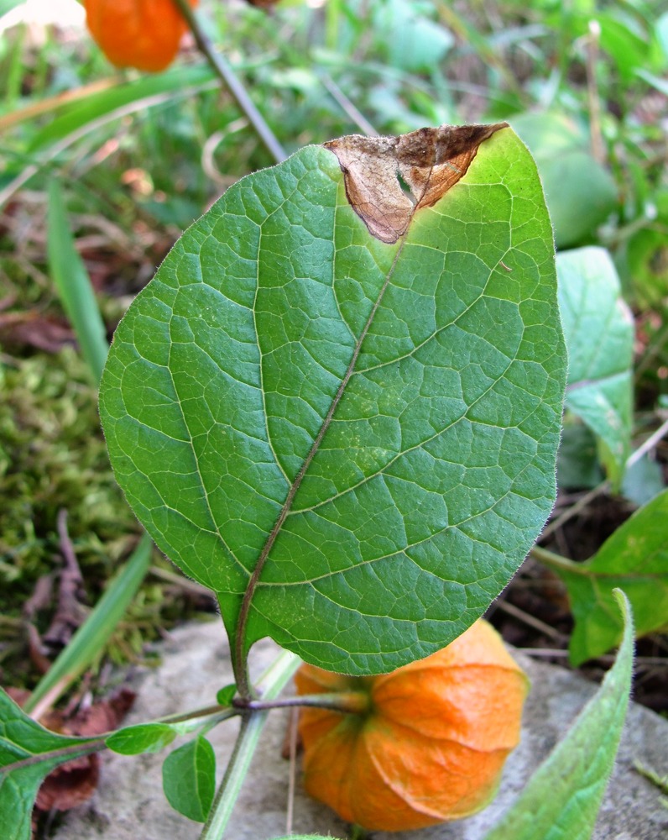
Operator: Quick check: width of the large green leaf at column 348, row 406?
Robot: ~6.9 cm
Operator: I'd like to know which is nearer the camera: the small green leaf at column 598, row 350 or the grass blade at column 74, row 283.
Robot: the small green leaf
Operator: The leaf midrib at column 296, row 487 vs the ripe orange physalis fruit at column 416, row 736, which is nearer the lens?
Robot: the leaf midrib
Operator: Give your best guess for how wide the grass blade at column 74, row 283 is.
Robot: ~0.9 cm
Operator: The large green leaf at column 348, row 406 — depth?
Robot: ~16.7 cm
